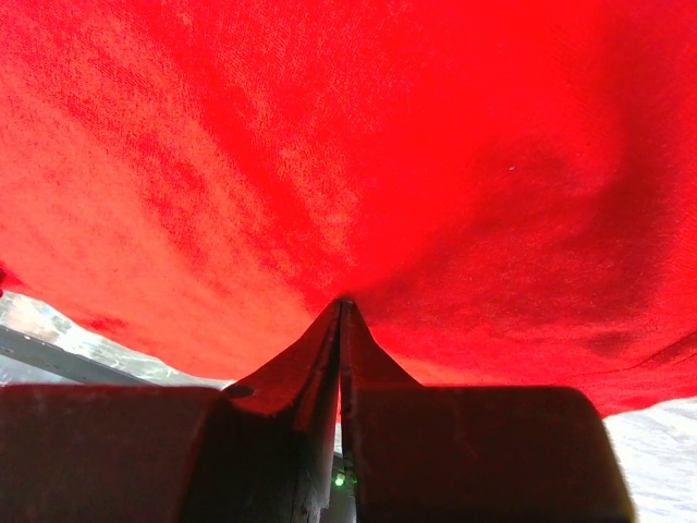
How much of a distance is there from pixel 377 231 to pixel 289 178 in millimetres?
25

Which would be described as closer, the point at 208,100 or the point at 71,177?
the point at 208,100

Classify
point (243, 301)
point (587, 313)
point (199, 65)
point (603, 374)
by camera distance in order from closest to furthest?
point (199, 65) < point (587, 313) < point (603, 374) < point (243, 301)

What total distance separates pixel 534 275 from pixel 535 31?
5.9 centimetres

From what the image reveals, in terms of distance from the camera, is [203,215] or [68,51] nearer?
[68,51]

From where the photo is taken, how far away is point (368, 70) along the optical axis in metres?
0.072

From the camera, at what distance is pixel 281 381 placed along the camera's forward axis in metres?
0.081

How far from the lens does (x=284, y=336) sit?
0.182m

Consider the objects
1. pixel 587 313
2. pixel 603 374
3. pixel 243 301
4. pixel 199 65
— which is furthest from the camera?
pixel 243 301

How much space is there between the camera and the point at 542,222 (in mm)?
90

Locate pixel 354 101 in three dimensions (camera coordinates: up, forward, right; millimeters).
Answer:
(29, 78, -1)

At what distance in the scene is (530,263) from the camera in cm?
10.0

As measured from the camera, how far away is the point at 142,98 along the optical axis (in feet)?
0.304

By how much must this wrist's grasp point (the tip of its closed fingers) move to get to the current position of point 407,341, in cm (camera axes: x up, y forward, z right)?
(-1.1, 0.4, 2.3)

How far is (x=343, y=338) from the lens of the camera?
0.116 metres

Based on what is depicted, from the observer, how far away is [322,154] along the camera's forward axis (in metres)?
0.091

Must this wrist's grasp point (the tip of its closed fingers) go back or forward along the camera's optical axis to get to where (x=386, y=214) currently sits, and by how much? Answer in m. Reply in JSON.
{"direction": "back", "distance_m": 0.048}

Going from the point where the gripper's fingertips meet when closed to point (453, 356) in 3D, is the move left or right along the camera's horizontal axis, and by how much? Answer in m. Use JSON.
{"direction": "right", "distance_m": 0.040}

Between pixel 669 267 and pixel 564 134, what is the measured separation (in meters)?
0.041

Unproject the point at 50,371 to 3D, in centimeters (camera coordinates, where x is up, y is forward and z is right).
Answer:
(-11.3, 42.8, -31.0)

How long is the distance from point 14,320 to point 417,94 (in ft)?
1.206

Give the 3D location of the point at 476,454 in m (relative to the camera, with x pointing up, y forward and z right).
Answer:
(-0.014, 0.031, 0.009)

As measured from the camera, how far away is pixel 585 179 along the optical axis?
0.078m

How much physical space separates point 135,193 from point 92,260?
0.070 meters

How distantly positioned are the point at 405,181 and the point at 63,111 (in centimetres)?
8.5

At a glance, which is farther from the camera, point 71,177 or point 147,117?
point 71,177

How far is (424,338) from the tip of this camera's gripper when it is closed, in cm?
3.0
